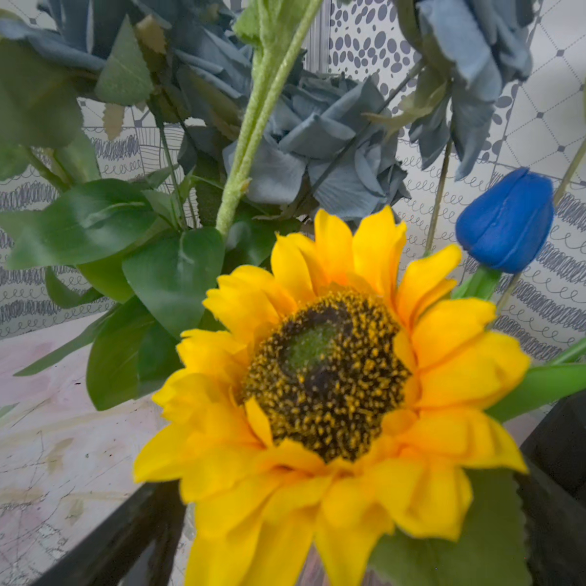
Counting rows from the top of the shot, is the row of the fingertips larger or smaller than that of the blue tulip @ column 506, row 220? larger
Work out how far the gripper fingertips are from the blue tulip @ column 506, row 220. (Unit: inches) 4.4
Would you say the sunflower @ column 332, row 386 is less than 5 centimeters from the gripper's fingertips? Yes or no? yes
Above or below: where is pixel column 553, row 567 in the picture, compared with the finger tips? below
